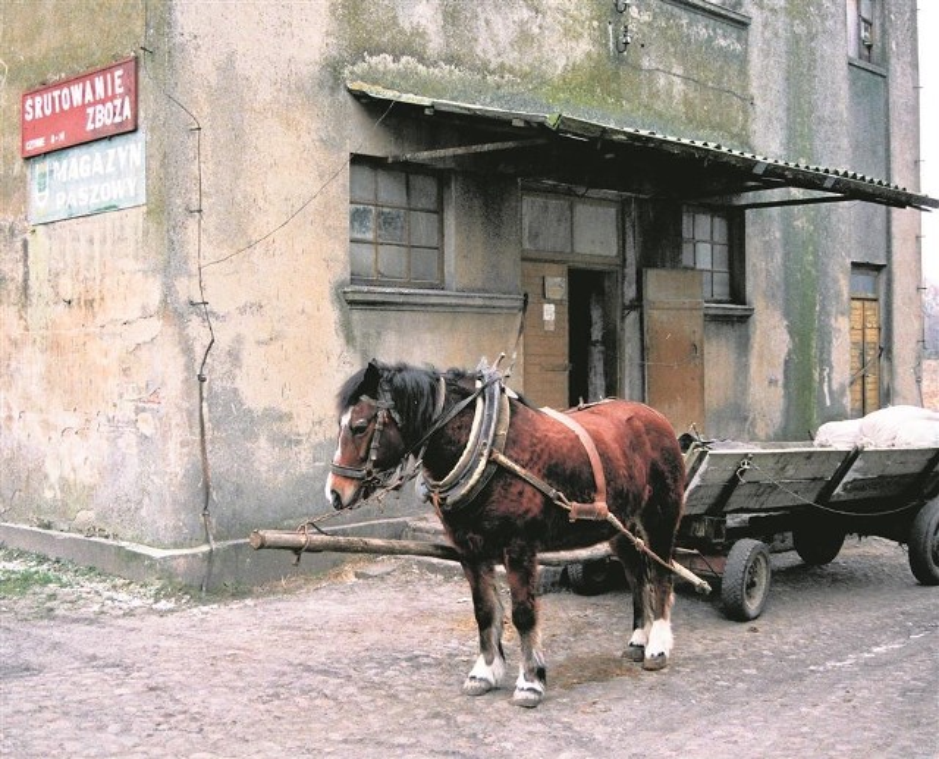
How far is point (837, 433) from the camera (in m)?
9.406
